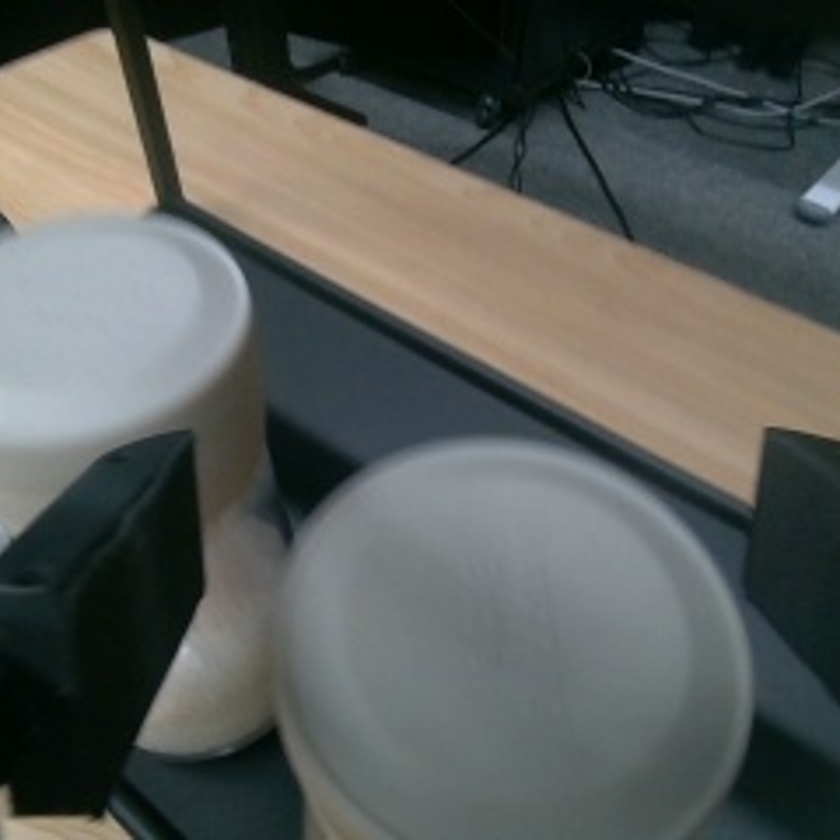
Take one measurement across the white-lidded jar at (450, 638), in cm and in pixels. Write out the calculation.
True size ≈ 5.3 cm
Edge pixels: (278, 638), (743, 638)
Size in pixels = 743 - 278 = 465 px
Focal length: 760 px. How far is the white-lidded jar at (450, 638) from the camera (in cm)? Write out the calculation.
Depth = focal length × true size / size in pixels = 760 × 5.3 / 465 = 8.7 cm
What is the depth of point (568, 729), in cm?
7.9
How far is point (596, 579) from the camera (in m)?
0.09
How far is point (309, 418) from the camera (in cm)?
27.6
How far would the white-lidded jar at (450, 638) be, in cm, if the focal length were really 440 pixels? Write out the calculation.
Depth = focal length × true size / size in pixels = 440 × 5.3 / 465 = 5.0 cm
